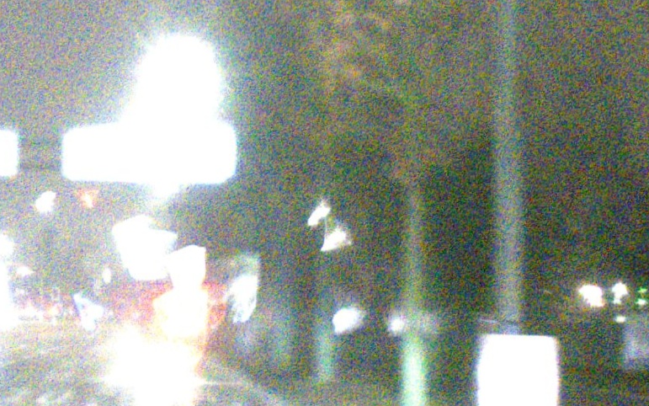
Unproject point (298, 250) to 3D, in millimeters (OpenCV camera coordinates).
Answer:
(-838, 1425, 43059)

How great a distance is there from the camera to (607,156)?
42.4 meters

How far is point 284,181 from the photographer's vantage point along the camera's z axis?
126 ft

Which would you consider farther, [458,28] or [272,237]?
[272,237]

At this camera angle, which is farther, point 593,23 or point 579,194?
point 579,194

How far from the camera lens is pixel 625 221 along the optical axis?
140 feet

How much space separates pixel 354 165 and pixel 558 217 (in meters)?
16.1

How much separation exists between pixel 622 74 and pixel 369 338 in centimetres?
4503

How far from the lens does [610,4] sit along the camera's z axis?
17.1m

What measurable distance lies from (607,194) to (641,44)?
83.1 feet

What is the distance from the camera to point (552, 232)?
48200 mm

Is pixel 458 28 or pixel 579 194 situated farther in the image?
pixel 579 194

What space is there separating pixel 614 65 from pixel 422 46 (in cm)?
249

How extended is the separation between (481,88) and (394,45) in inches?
49.1

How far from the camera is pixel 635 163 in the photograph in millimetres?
40243

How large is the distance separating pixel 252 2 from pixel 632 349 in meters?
19.9

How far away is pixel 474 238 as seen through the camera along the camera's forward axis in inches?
2245

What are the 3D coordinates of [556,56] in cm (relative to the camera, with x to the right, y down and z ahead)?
(294, -176, 1782)

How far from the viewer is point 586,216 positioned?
1640 inches

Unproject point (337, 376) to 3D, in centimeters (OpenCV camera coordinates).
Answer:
(27, 339, 2797)

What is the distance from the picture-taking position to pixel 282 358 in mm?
37830
